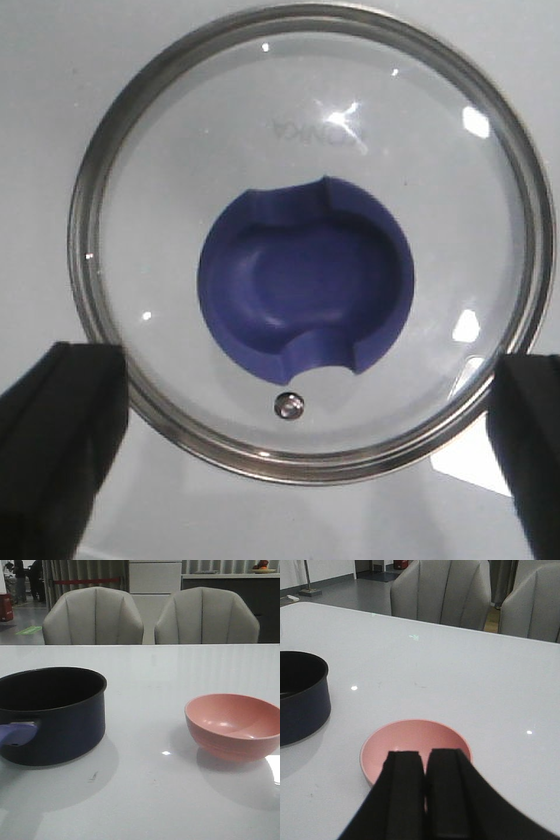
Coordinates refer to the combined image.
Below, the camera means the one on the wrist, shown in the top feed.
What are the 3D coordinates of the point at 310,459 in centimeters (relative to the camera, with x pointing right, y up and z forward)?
(1.2, -6.9, 23.2)

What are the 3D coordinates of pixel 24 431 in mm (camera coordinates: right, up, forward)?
(-35, -21, 84)

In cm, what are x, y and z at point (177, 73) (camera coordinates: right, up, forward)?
(-3.7, 7.5, 21.2)

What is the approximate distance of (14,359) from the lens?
237 millimetres

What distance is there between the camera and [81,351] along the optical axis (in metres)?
0.104

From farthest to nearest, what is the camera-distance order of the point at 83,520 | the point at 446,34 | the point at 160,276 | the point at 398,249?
the point at 160,276 > the point at 446,34 > the point at 398,249 > the point at 83,520

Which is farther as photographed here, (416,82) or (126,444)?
(126,444)

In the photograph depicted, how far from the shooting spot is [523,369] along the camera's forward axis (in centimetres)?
9.9

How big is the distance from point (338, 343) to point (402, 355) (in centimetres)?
6.3

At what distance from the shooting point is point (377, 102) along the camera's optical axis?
0.688 feet

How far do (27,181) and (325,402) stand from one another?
141mm

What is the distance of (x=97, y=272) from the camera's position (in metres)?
0.228

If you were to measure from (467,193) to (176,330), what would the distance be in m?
0.122

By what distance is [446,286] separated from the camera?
0.219m

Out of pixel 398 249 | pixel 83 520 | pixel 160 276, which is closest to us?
pixel 83 520

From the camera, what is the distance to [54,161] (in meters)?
0.223

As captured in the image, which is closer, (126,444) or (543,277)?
(543,277)

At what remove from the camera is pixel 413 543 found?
238mm

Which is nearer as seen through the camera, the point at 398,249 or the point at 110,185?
the point at 398,249

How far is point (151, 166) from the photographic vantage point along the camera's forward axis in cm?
22.0

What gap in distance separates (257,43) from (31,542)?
18.2 centimetres

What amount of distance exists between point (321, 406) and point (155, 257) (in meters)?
0.086
